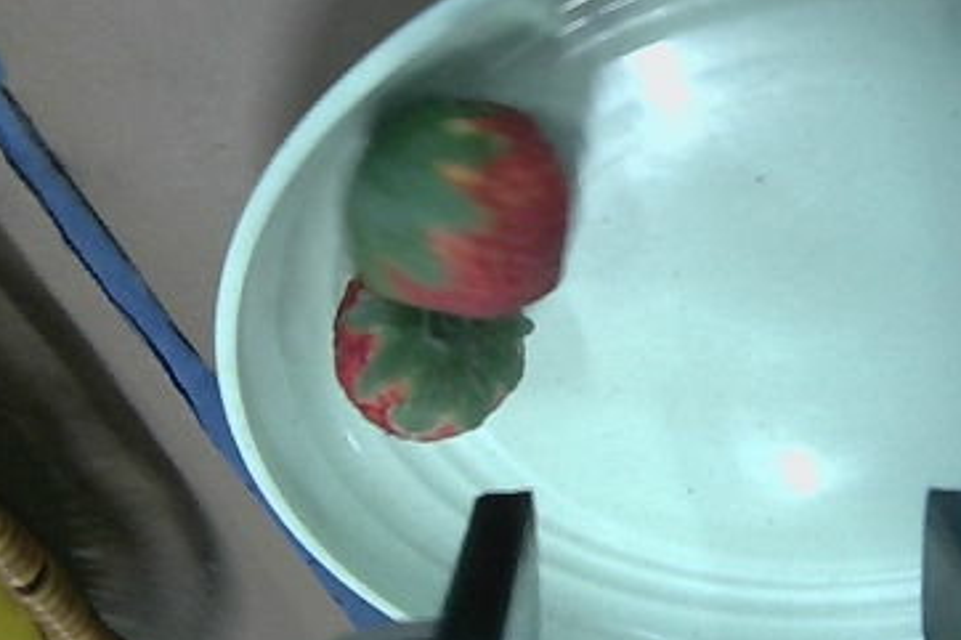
Measured against the claw, the strawberry seen at (460, 189) lies left.
In the camera picture, the vertical way to aim at the strawberry seen at (460, 189) is up.
The forward offset of the strawberry seen at (460, 189) from the gripper's fingertips along the gripper's axis is 1.8cm.
